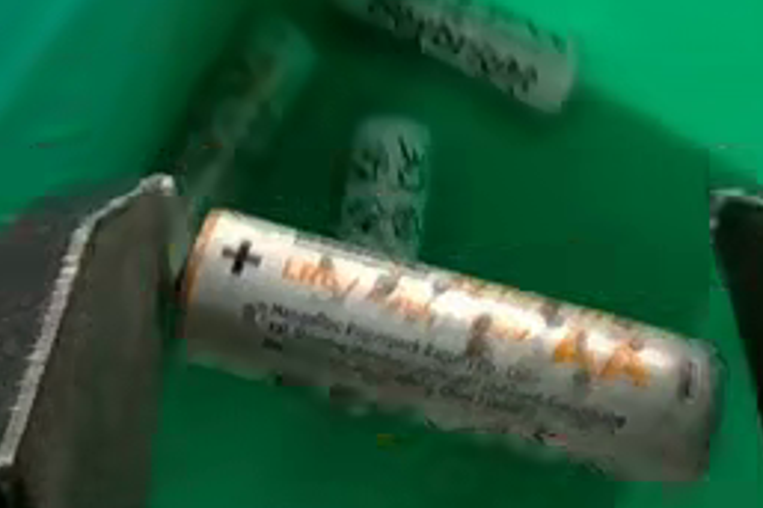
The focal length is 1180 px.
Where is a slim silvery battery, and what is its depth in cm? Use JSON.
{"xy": [449, 349], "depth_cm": 11.1}
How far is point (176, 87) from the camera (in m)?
0.189
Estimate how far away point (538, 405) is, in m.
0.111
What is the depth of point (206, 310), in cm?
10.8
